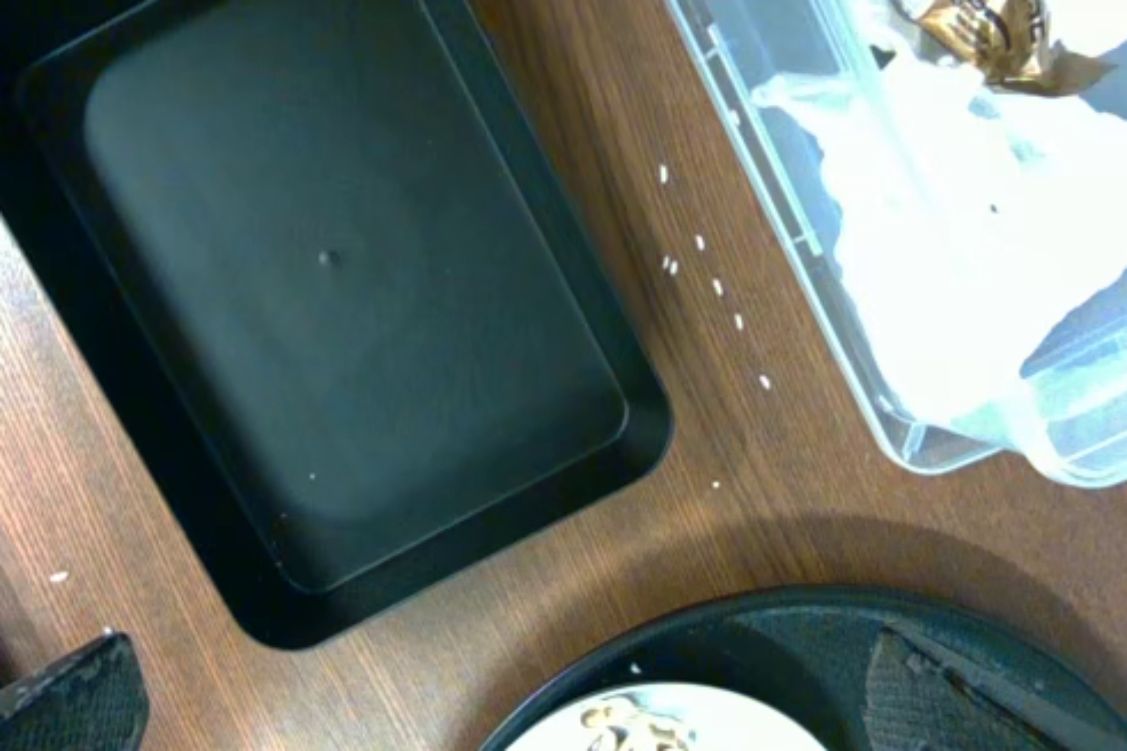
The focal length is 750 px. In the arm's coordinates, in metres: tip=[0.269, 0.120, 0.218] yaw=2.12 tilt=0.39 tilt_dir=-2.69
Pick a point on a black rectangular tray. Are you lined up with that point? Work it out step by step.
Black rectangular tray: at (262, 166)
Spot straight below the gripper: (488, 451)
Gap right in the picture ≈ -0.095 m
Gap up in the picture ≈ 0.119 m
Picture right, in the arm's axes = (cos(yaw), sin(yaw)) = (cos(2.12), sin(2.12)) = (-0.522, 0.853)
Picture up, in the arm's axes = (-sin(yaw), cos(yaw)) = (-0.853, -0.522)
Move = gap right × picture right + gap up × picture up = -0.095 × (-0.522, 0.853) + 0.119 × (-0.853, -0.522) = (-0.052, -0.143) m
Target = tip + move = (0.269, 0.120) + (-0.052, -0.143) = (0.217, -0.023) m
Length of the move = √((-0.052)² + (-0.143)²) = 0.152 m
Lined up (within 0.02 m)? 0.152 ≥ 0.02, so no
